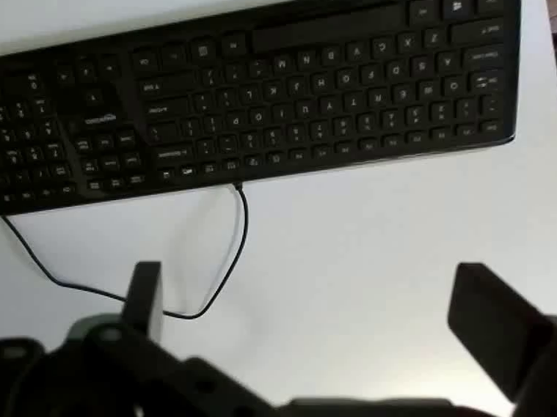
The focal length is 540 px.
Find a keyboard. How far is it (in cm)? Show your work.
Position in the image: (349, 78)
Opposite edges: (230, 12), (260, 178)
Size in the image = √((260 - 230)² + (178 - 12)²) = 169 px
Actual size ≈ 13.5 cm
Depth = focal length · actual size / size in the image = 540 · 13.5 / 169 = 43.1 cm
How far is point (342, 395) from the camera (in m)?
0.611
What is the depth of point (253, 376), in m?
0.604
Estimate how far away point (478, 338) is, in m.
0.145
